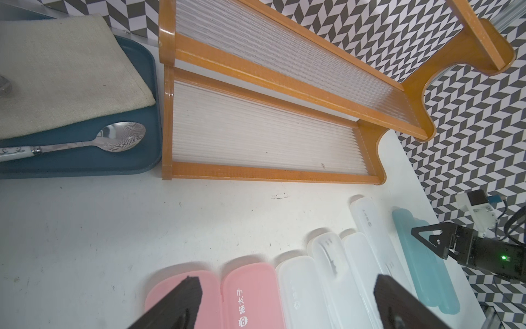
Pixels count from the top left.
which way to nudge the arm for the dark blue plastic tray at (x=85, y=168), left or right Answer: Left
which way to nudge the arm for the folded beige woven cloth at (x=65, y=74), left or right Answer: Left
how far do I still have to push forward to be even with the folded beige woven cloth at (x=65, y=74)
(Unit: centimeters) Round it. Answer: 20 cm
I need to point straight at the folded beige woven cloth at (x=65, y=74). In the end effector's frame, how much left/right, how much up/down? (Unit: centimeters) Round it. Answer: Left: 27 cm, then up: 9 cm
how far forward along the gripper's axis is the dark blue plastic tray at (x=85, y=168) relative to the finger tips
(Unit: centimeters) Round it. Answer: 13 cm
